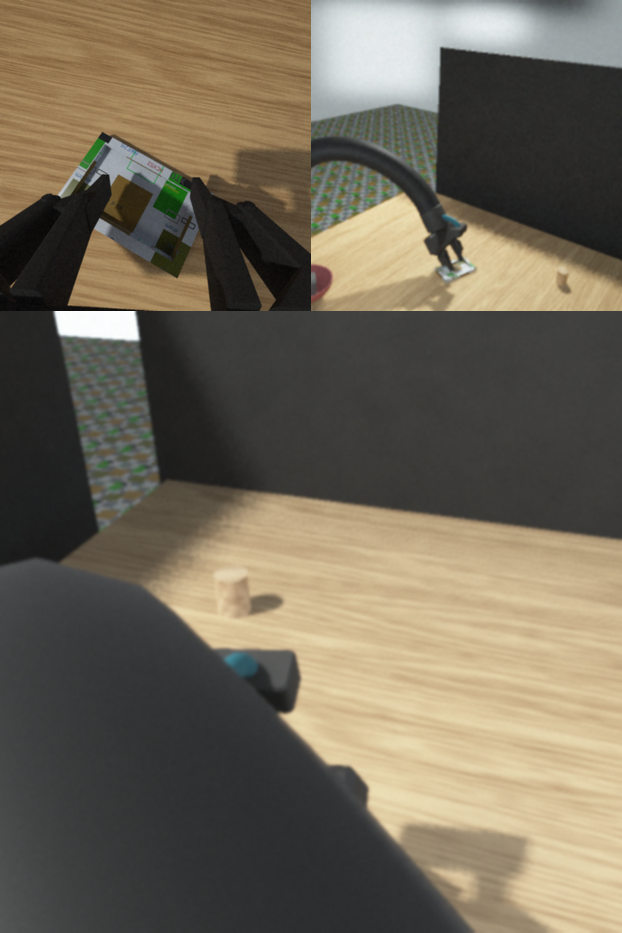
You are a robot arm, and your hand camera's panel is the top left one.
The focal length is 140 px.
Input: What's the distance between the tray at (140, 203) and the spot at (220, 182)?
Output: 74 mm
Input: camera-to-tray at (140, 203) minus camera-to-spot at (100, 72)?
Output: -28 mm
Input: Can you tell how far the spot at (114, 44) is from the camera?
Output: 154 mm
